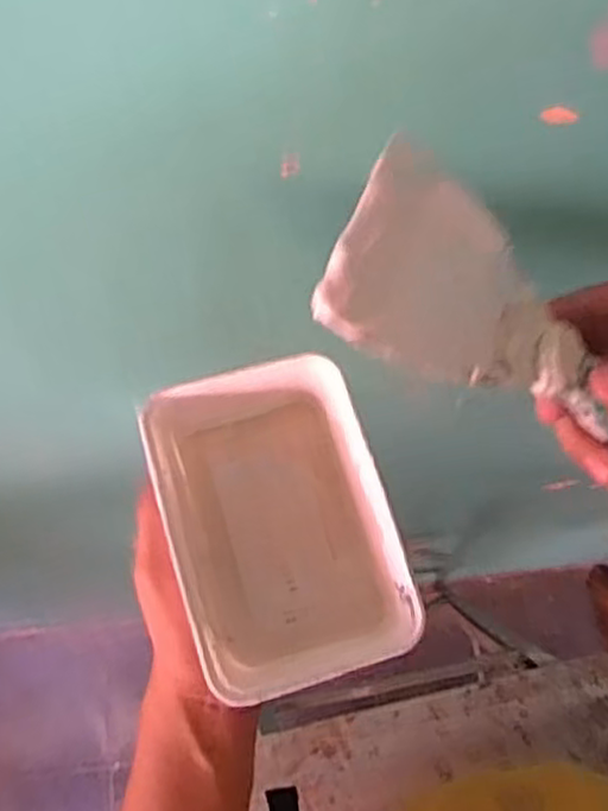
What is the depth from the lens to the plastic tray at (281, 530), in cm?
44.8
